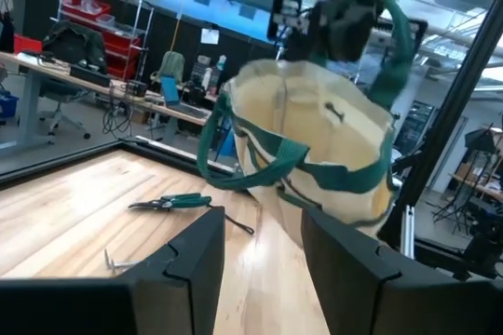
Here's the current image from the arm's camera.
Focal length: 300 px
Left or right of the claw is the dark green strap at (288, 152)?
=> I'd say right.
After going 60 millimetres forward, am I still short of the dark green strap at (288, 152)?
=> yes
